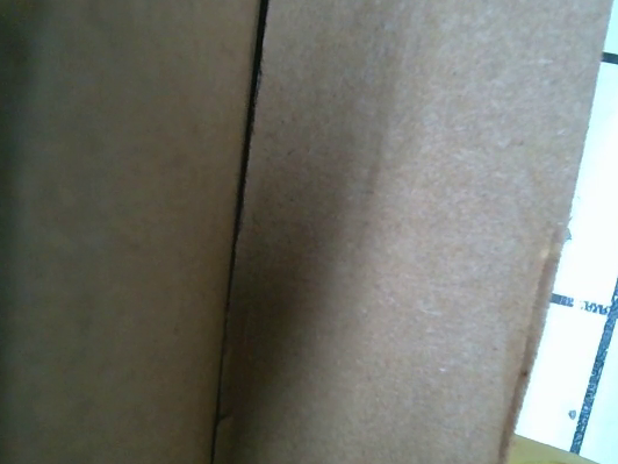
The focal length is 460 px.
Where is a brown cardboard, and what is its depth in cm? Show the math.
Pixel: (421, 121)
Opposite edges: (237, 247), (548, 289)
Apparent size = sqrt((548 - 237)^2 + (289 - 247)^2) = 314 px
Actual size: about 3.5 cm
Distance from the camera = focal length * actual size / apparent size = 460 * 3.5 / 314 = 5.1 cm
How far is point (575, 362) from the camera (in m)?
0.19
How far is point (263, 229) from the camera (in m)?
0.05
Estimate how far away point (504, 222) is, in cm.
5.0
